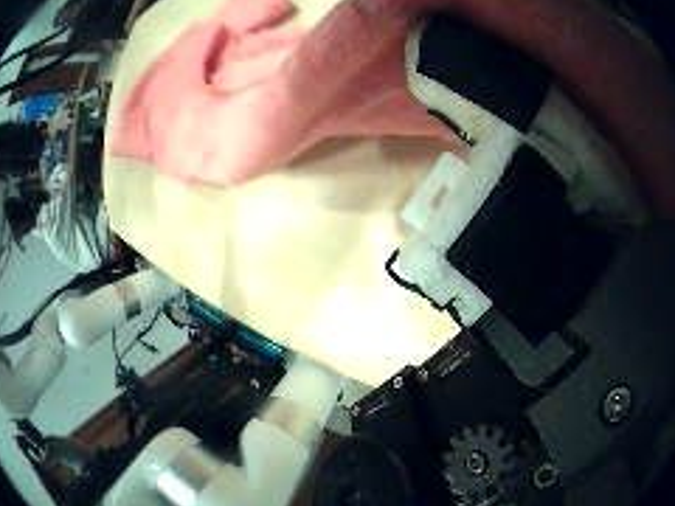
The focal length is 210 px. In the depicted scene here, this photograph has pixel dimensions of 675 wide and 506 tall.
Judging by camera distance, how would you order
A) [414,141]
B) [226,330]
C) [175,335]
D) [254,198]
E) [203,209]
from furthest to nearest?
[175,335] → [226,330] → [203,209] → [254,198] → [414,141]

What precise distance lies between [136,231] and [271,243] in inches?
18.34

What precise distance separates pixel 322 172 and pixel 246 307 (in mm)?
250

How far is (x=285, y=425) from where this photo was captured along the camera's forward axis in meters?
0.215

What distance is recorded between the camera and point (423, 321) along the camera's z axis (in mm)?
238

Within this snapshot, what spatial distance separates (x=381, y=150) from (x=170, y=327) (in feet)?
7.256

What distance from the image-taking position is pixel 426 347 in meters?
0.246

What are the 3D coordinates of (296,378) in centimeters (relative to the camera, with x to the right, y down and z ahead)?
(-6.2, 19.3, 29.3)

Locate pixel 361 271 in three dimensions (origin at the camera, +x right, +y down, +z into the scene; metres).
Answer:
(0.028, 0.021, 0.246)

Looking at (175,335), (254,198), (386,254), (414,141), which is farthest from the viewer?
(175,335)

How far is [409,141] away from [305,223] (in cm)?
14.7

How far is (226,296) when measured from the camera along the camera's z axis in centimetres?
34.3

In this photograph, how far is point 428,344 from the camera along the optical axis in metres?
0.243

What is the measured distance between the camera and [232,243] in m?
0.303

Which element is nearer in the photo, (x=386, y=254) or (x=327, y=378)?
(x=386, y=254)

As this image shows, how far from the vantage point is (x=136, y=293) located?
0.355 meters

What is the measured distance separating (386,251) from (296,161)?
146 mm

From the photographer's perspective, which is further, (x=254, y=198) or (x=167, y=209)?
(x=167, y=209)

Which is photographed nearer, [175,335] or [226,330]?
[226,330]

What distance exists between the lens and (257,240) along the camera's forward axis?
0.284 metres

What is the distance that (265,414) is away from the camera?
232 millimetres

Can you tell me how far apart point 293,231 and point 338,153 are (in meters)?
0.108

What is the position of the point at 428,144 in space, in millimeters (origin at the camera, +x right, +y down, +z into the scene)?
(90, -106, 185)
